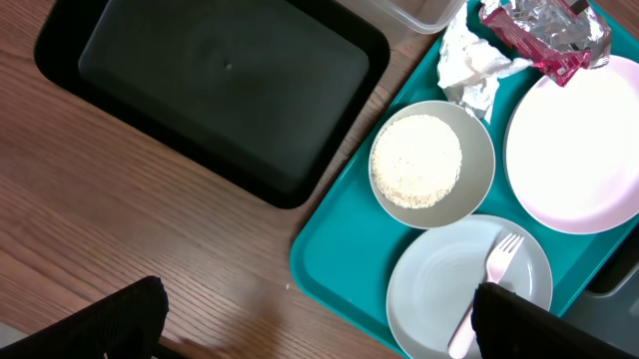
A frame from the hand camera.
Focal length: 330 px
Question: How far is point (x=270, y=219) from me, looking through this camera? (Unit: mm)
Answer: 348 millimetres

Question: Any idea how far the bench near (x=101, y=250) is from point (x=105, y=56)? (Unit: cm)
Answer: 20.0 centimetres

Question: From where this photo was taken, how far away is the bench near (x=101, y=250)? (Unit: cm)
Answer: 34.2 centimetres

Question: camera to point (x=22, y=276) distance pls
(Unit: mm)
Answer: 340 millimetres

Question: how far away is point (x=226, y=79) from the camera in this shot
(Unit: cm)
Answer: 32.3 centimetres

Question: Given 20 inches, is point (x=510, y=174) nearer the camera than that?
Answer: Yes

